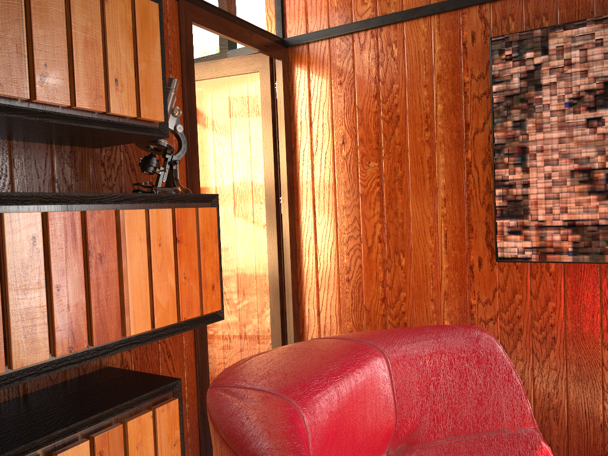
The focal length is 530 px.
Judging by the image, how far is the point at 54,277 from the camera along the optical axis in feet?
3.66

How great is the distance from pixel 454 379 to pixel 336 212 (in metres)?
1.72

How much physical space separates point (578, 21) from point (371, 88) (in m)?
0.83

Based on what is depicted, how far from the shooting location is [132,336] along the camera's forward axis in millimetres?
1330

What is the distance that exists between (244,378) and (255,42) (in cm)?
198

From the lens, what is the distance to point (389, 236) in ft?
7.67

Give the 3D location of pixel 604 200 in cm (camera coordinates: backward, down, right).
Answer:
(-187, -10, 106)

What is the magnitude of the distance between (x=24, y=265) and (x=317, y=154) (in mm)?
1623

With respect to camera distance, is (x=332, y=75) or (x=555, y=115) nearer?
(x=555, y=115)

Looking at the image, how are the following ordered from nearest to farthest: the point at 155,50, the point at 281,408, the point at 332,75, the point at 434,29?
the point at 281,408 → the point at 155,50 → the point at 434,29 → the point at 332,75

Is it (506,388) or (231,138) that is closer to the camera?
(506,388)

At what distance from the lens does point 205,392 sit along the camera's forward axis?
1.98 m

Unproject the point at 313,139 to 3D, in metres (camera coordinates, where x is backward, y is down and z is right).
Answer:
(-2.50, -0.42, 0.04)

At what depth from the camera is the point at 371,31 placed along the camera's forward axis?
7.64 feet

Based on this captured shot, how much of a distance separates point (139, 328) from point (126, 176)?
580mm

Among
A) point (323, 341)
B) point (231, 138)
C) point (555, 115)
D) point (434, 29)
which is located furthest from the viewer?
point (231, 138)

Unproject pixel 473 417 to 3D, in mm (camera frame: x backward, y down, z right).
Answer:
(-776, 279, 250)

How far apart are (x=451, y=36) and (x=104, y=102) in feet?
4.91

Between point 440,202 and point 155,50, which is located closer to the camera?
point 155,50

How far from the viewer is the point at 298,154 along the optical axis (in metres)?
2.55

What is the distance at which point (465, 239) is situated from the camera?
217cm

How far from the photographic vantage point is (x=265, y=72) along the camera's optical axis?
8.34 feet

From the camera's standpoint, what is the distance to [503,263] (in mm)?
2100
